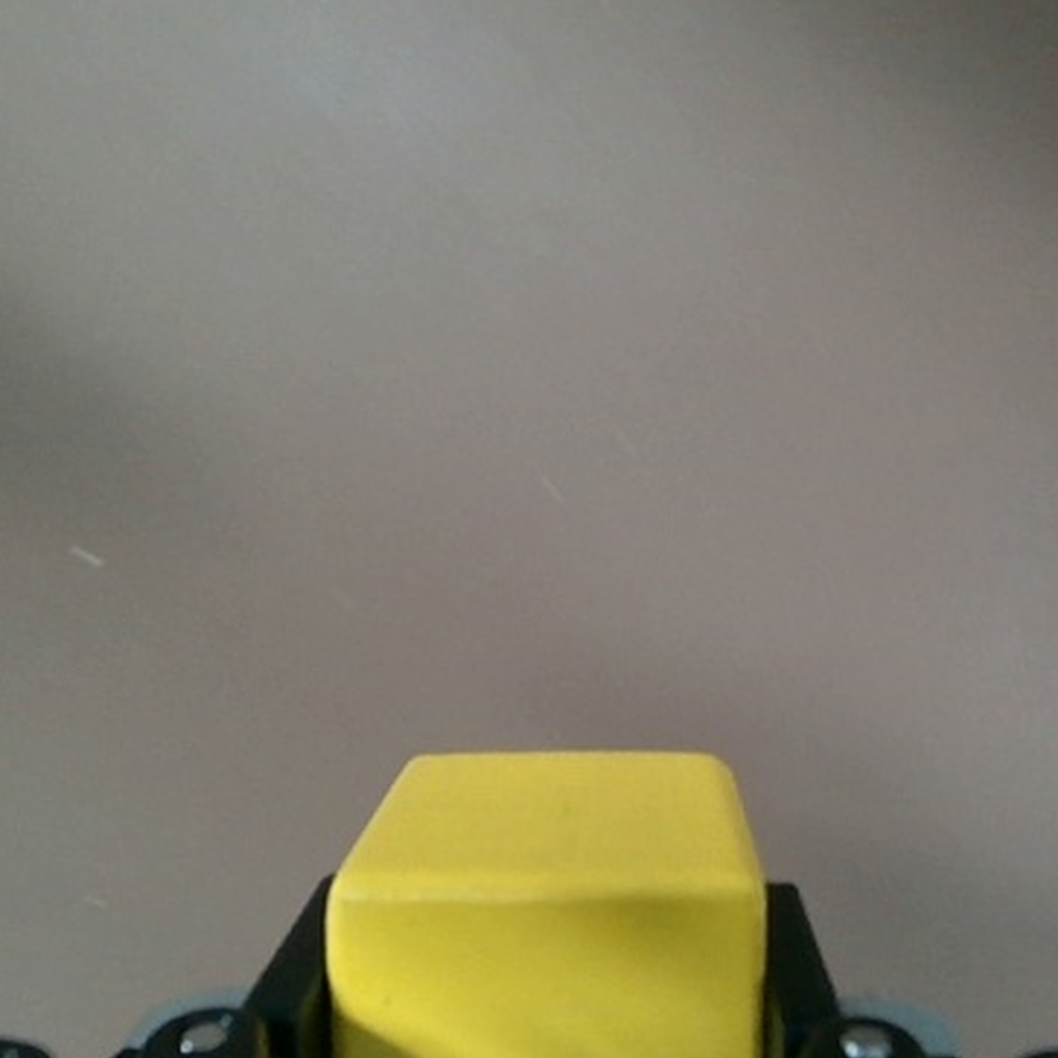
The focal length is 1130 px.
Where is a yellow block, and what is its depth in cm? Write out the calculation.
Location: (549, 919)
Edge pixels: (333, 989), (759, 989)
Size in pixels = 759 - 333 = 426 px
Actual size ~ 4.9 cm
Distance from the camera = focal length * actual size / size in pixels = 1130 * 4.9 / 426 = 13.0 cm
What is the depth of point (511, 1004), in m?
0.129
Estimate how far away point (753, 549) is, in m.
0.445
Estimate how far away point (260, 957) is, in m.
0.472
